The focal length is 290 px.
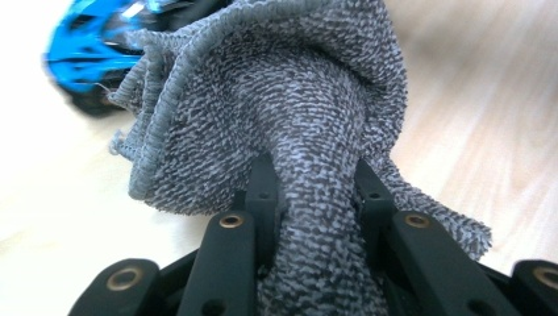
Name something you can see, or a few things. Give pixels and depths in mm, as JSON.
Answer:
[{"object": "cloth", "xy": [309, 124], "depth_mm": 73}]

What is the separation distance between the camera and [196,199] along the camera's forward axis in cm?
8.1

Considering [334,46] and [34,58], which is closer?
[334,46]

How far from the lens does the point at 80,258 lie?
131mm

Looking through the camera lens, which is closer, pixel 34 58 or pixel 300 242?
pixel 300 242

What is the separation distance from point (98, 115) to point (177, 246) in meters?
0.086

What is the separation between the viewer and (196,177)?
0.078m

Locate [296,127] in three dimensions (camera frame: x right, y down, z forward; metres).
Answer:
(0.004, -0.008, 0.073)

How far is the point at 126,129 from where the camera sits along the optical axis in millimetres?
156

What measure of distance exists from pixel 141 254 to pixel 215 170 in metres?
0.083

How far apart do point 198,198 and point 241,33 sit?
0.150ft

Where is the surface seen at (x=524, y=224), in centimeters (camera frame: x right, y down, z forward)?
(14.1, 3.8, 16.3)

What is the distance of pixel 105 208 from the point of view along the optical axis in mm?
140

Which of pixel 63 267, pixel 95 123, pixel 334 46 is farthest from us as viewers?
pixel 95 123

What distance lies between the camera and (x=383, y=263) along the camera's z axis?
6.8 centimetres

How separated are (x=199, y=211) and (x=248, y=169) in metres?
0.019

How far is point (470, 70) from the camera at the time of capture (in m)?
0.205

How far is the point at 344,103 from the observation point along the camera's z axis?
0.260ft
